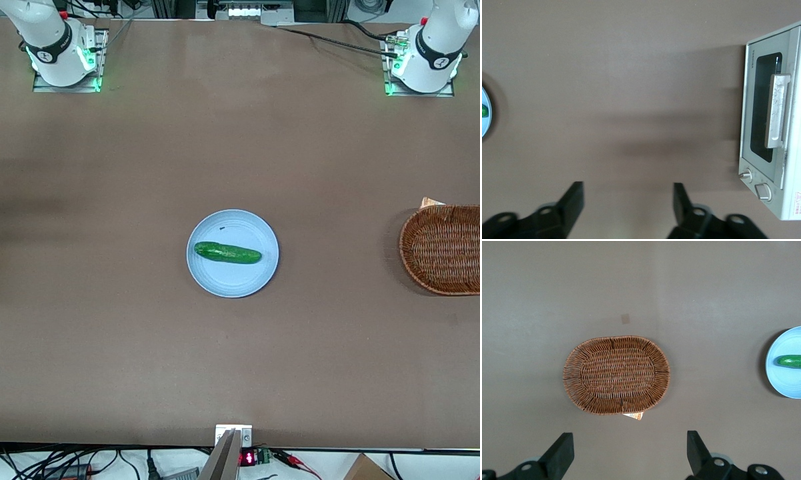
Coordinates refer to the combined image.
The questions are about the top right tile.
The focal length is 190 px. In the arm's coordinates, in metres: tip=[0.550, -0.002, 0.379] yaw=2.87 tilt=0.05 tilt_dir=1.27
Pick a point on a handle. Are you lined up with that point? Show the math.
Handle: pixel (777, 112)
Where the gripper would land: (641, 114)
Offset right in the picture ≈ 0.247 m
Offset up in the picture ≈ 0.027 m
Picture right, in the arm's axes = (cos(yaw), sin(yaw)) = (cos(2.87), sin(2.87)) = (-0.963, 0.268)
Picture up, in the arm's axes = (-sin(yaw), cos(yaw)) = (-0.268, -0.963)
Move = offset right · picture right + offset up · picture up = 0.247 · (-0.963, 0.268) + 0.027 · (-0.268, -0.963) = (-0.245, 0.040) m
New position = tip + move = (0.550, -0.002) + (-0.245, 0.040) = (0.305, 0.038) m
Length of the move = √((-0.245)² + 0.040²) = 0.248 m
Lined up (within 0.02 m)? 0.248 ≥ 0.02, so no
